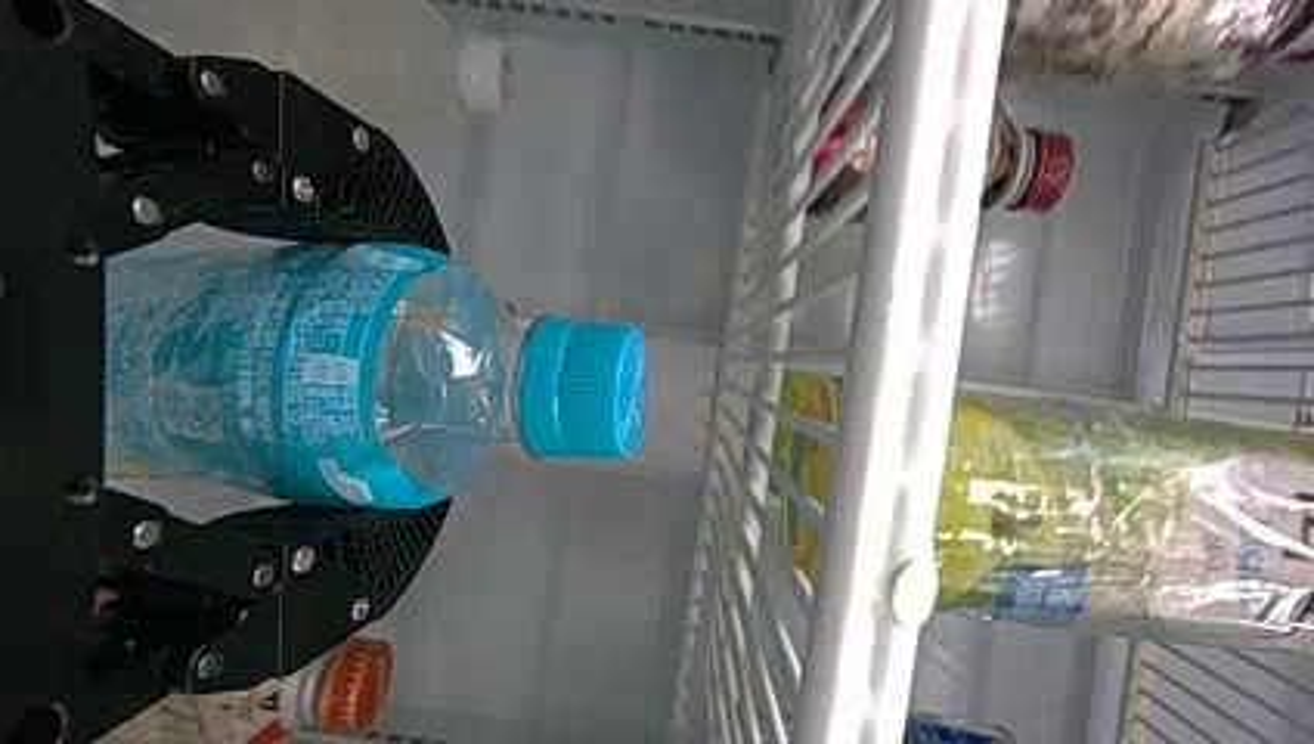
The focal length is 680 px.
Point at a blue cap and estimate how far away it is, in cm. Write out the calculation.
Pixel: (581, 385)
Opposite edges: (581, 320), (581, 457)
Apparent span = 457 - 320 = 137 px
Real span ≈ 3.1 cm
Distance from the camera = focal length * real span / apparent span = 680 * 3.1 / 137 = 15.4 cm
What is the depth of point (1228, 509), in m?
0.148
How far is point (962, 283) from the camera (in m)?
0.097
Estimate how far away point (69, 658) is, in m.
0.082
